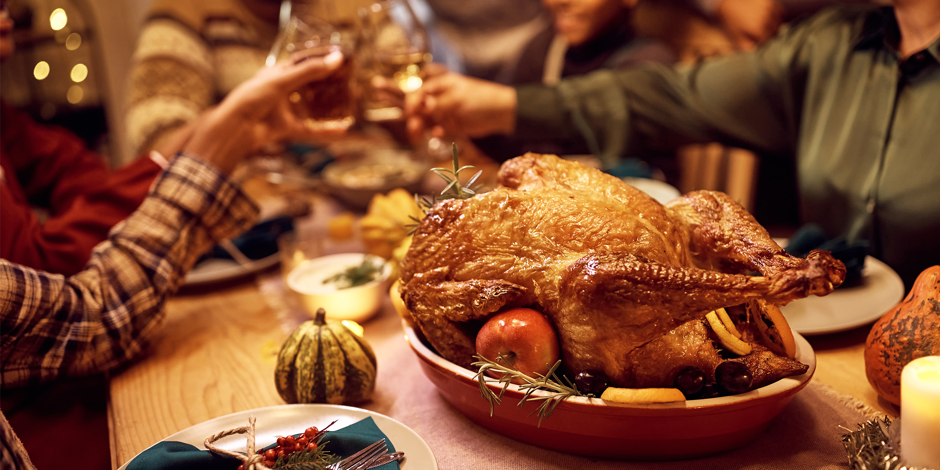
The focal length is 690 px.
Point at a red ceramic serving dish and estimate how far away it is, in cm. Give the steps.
Location: (620, 418)
Edges: (445, 398), (776, 416)
Size in pixels = √((776 - 445)² + (416 - 398)²) = 331 px
Real size ≈ 25.0 cm
Distance = focal length · real size / size in pixels = 690 · 25.0 / 331 = 52.1 cm
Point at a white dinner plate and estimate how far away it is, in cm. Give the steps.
Location: (848, 303)
Edges: (790, 325), (902, 282)
Size in pixels = √((902 - 790)² + (325 - 282)²) = 120 px
Real size ≈ 12.8 cm
Distance = focal length · real size / size in pixels = 690 · 12.8 / 120 = 73.6 cm
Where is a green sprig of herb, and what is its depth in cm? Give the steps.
Location: (526, 387)
Edges: (477, 374), (596, 397)
Size in pixels = √((596 - 477)² + (397 - 374)²) = 121 px
Real size ≈ 9.2 cm
Distance = focal length · real size / size in pixels = 690 · 9.2 / 121 = 52.5 cm
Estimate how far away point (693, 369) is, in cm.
52.2
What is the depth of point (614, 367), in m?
0.529
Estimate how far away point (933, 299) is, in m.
0.545
